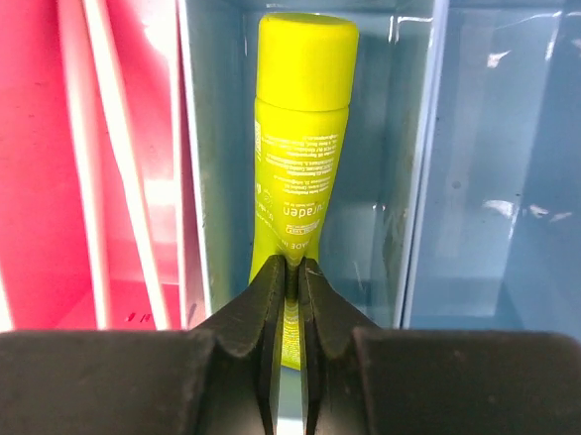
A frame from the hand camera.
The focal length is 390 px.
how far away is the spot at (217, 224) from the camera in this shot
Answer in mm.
The camera sees the spot at (217, 224) at a depth of 152 millimetres.
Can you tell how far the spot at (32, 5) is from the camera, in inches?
The distance from the camera to the spot at (32, 5) is 5.9 inches.
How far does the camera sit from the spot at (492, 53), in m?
Along the camera's viewing axis, the spot at (492, 53) is 0.173 metres out.
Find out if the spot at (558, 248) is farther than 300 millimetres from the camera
No
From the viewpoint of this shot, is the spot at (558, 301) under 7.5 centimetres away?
No
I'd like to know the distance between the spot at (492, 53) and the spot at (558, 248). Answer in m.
In the real scene, the spot at (492, 53) and the spot at (558, 248) are separated by 0.092 metres, point to point.
